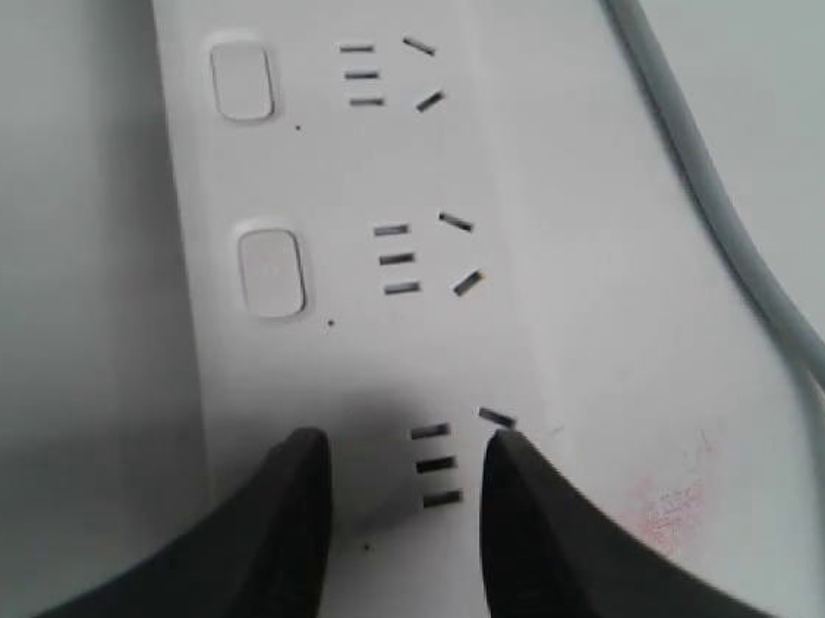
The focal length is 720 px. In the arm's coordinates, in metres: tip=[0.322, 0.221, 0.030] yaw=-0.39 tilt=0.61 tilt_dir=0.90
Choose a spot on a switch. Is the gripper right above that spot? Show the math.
Switch: at (239, 62)
Going straight down, the gripper lands at: (381, 513)
Gap right in the picture ~ -0.034 m
Gap up in the picture ~ 0.095 m
Picture right, in the arm's axes = (cos(yaw), sin(yaw)) = (cos(-0.39), sin(-0.39)) = (0.925, -0.380)
Picture up, in the arm's axes = (-sin(yaw), cos(yaw)) = (0.380, 0.925)
Move = gap right * picture right + gap up * picture up = -0.034 * (0.925, -0.380) + 0.095 * (0.380, 0.925) = (0.005, 0.101) m
New position = tip + move = (0.322, 0.221) + (0.005, 0.101) = (0.327, 0.322) m
Distance to move = sqrt(0.005**2 + 0.101**2) = 0.101 m
Lined up (within 0.02 m)? 0.101 >= 0.02, so no
